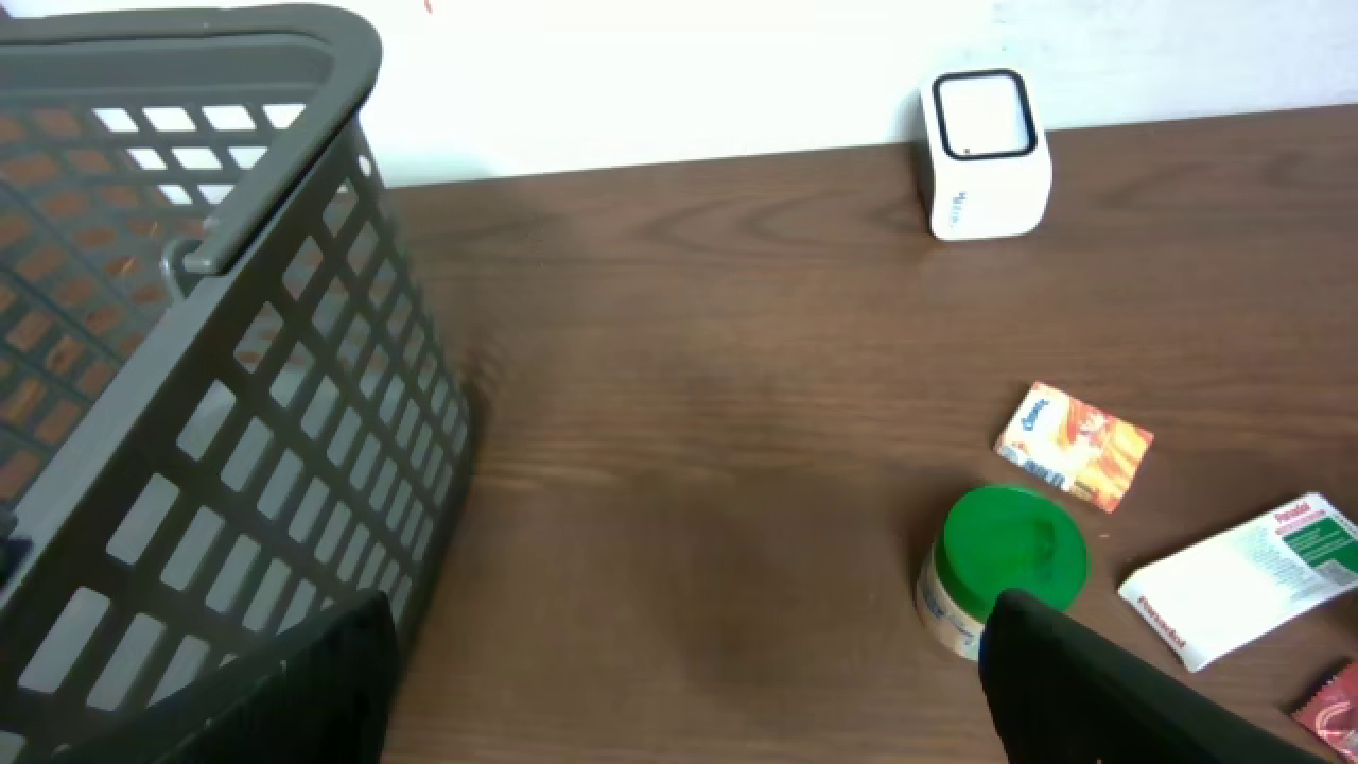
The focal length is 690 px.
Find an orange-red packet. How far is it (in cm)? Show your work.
Pixel: (1068, 442)
Endpoints: (1053, 484), (1092, 407)
Apparent size = √((1092 − 1053)² + (484 − 407)²) = 86 px
Real size ≈ 5.4 cm
Depth = focal length × real size / apparent size = 690 × 5.4 / 86 = 43.3 cm
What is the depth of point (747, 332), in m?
0.526
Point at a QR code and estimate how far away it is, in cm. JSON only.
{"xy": [1034, 467], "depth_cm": 42.6}
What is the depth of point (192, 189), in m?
0.381
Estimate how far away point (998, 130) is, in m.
0.529
